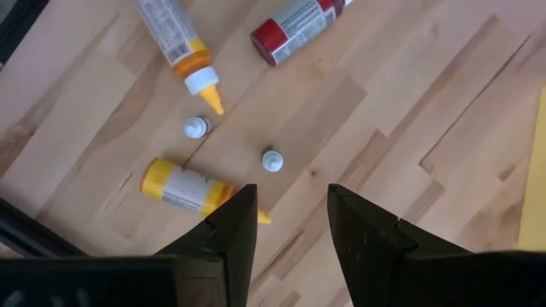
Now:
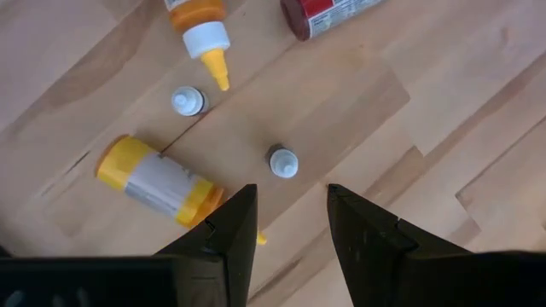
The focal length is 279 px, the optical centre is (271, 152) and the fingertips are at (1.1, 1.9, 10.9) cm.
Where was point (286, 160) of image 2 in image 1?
[272, 159]
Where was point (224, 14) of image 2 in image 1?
[211, 60]
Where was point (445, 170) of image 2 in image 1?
[407, 145]
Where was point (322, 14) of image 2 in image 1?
[281, 47]
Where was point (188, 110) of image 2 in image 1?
[196, 134]
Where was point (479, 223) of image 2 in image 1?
[443, 183]
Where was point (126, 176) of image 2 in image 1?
[161, 187]
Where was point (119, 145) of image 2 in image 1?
[153, 166]
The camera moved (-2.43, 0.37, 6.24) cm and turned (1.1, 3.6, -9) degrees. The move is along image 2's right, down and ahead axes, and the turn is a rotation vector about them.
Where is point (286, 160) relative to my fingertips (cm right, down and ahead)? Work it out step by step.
Same point in image 1: (272, 159)
Lens distortion: small
Without the rotation = (272, 159) rotated by (-1.1, -3.6, 9) degrees = (253, 163)
Shift in x = 253 - 286 = -33 px
Pixels from centre = 253 - 271 = -18 px
Depth = (focal length · move right - pixels from centre · move ahead) / shift = (279 · (-2.43) - (-18) · 6.24) / (-33) = (-677.97 - (-112.32)) / (-33) = -565.65 / (-33) = 17.1 cm
Right of the camera = (x - centre x) · depth / focal length = (286 - 271) · 17.1 / 279 = 0.9 cm
Down from the camera = (y - centre y) · depth / focal length = (160 - 152) · 17.1 / 279 = 0.5 cm
Offset = (right, down, depth) - fingertips = (0.9, 0.5, 17.1) - (1.1, 1.9, 10.9) = (-0.2, -1.4, 6.2) cm
Between the fingers? no
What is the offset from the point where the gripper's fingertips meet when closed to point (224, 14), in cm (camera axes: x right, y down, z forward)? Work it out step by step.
Same point in image 1: (211, 60)
Lens distortion: small
Without the rotation = (211, 60) rotated by (-1.1, -3.6, 9) degrees = (208, 55)
Shift in y = 55 - 14 = 41 px
Pixels from centre = 55 - 152 = -97 px
Depth = (focal length · move down - pixels from centre · move ahead) / shift = (279 · 0.37 - (-97) · 6.24) / 41 = (103.23 - (-605.28)) / 41 = 708.51 / 41 = 17.3 cm
Right of the camera = (x - centre x) · depth / focal length = (224 - 271) · 17.3 / 279 = -2.9 cm
Down from the camera = (y - centre y) · depth / focal length = (14 - 152) · 17.3 / 279 = -8.6 cm
Offset = (right, down, depth) - fingertips = (-2.9, -8.6, 17.3) - (1.1, 1.9, 10.9) = (-4.0, -10.5, 6.4) cm
Between the fingers? no
